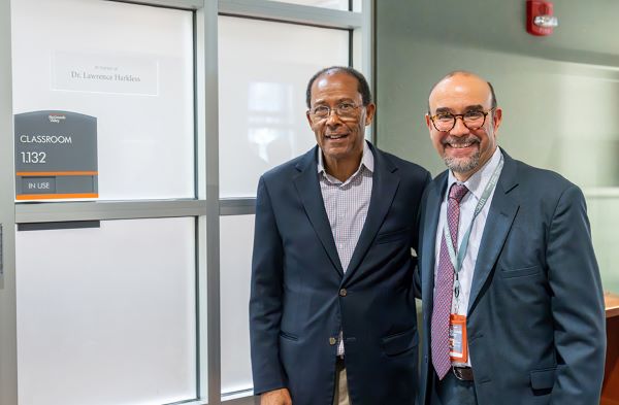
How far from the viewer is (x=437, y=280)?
182cm

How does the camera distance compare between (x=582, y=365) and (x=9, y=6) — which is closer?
(x=582, y=365)

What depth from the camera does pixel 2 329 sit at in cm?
204

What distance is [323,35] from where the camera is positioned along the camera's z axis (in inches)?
107

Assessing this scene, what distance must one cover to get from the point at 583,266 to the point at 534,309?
17cm

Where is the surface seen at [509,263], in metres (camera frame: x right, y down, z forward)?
(0.54, 0.16, 1.70)

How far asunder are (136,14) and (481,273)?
1526mm

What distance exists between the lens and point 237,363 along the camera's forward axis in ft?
8.41

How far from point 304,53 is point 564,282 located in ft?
4.91

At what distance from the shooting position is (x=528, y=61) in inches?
126

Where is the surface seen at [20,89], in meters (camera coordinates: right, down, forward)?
(-0.96, -0.38, 2.11)

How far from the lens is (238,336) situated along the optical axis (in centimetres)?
255

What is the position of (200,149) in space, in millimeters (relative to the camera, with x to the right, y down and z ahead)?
(-412, -199, 2398)

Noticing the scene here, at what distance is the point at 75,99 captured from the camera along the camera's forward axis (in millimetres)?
2205

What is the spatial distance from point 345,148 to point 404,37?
3.19ft

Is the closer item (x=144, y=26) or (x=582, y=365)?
(x=582, y=365)

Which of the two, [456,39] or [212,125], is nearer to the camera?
[212,125]

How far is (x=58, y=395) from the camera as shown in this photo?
7.27 feet

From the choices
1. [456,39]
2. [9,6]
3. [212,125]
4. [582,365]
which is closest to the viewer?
[582,365]

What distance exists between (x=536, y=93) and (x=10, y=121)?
245cm

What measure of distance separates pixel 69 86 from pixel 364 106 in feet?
3.34

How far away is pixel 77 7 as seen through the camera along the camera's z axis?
2.21 m

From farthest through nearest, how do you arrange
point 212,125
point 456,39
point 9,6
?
1. point 456,39
2. point 212,125
3. point 9,6
